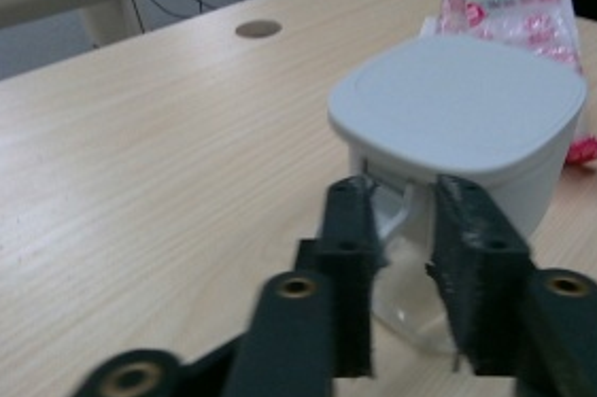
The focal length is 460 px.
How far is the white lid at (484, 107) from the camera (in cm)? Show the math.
Real span: about 8.1 cm
Endpoints: (330, 107), (581, 107)
Span in pixels = 581 - 330 = 251 px
Distance = focal length * real span / span in pixels = 460 * 8.1 / 251 = 14.8 cm
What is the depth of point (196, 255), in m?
0.251
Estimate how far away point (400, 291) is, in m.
0.233
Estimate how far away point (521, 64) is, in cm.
17.1
